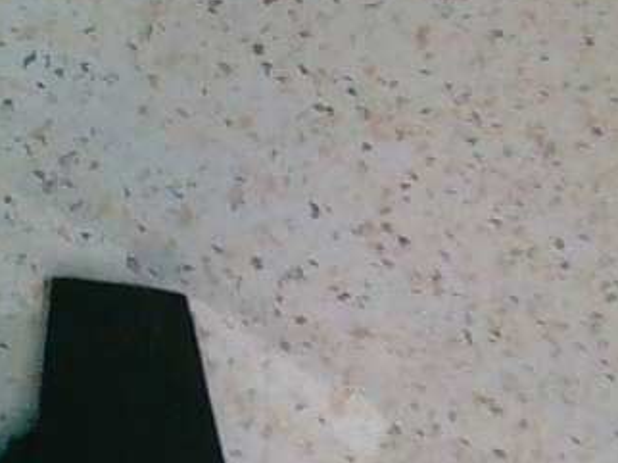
Query: What's the depth to the surface at [77, 244]? [m]
Result: 0.145
Query: I need the actual distance from the surface at [54, 125] to the surface at [77, 244], not the on-screen one. [m]
Result: 0.023
Query: Distance of the surface at [54, 125] from the lens? [m]
Result: 0.142
Query: Work out which of the surface at [148, 145] and the surface at [440, 339] is closer to the camera.
Result: surface at [148, 145]
